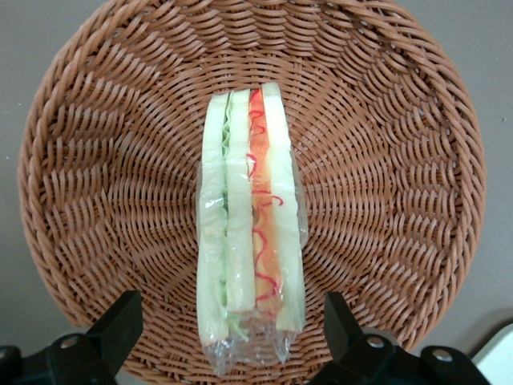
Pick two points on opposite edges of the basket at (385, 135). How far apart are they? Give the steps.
Real span ≈ 28.9 cm
Edge pixels: (20, 192), (484, 192)
Span in the image = 484 - 20 = 464 px
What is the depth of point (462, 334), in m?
0.276
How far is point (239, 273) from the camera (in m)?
0.133
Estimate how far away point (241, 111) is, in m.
0.176
